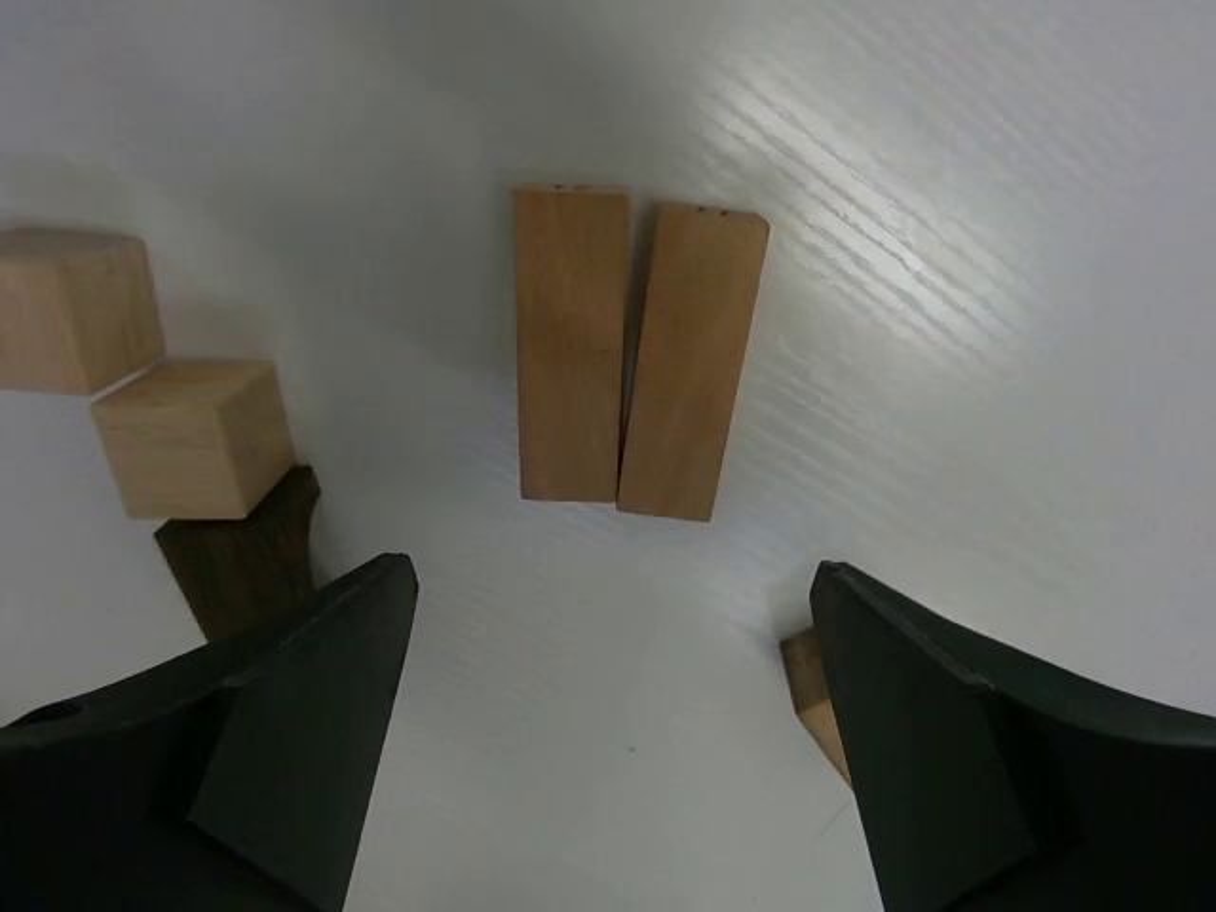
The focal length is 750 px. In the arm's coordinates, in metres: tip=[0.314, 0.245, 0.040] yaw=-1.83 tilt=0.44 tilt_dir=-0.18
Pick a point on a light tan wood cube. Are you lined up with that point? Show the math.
Light tan wood cube: at (196, 437)
Going straight down, the gripper lands at: (615, 482)
Gap right in the picture ≈ -0.094 m
Gap up in the picture ≈ 0.018 m
Picture right, in the arm's axes = (cos(yaw), sin(yaw)) = (cos(-1.83), sin(-1.83)) = (-0.256, -0.967)
Picture up, in the arm's axes = (-sin(yaw), cos(yaw)) = (0.967, -0.256)
Move = gap right * picture right + gap up * picture up = -0.094 * (-0.256, -0.967) + 0.018 * (0.967, -0.256) = (0.041, 0.086) m
Target = tip + move = (0.314, 0.245) + (0.041, 0.086) = (0.355, 0.331) m
Length of the move = sqrt(0.041^2 + 0.086^2) = 0.095 m
Lined up (within 0.02 m)? 0.095 >= 0.02, so no
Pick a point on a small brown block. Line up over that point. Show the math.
Small brown block: at (707, 265)
Going straight down, the gripper lands at: (615, 482)
Gap right in the picture ≈ 0.021 m
Gap up in the picture ≈ 0.053 m
Picture right, in the arm's axes = (cos(yaw), sin(yaw)) = (cos(-1.83), sin(-1.83)) = (-0.256, -0.967)
Picture up, in the arm's axes = (-sin(yaw), cos(yaw)) = (0.967, -0.256)
Move = gap right * picture right + gap up * picture up = 0.021 * (-0.256, -0.967) + 0.053 * (0.967, -0.256) = (0.046, -0.034) m
Target = tip + move = (0.314, 0.245) + (0.046, -0.034) = (0.360, 0.211) m
Length of the move = sqrt(0.046^2 + (-0.034)^2) = 0.057 m
Lined up already (within 0.02 m)? 0.057 >= 0.02, so no
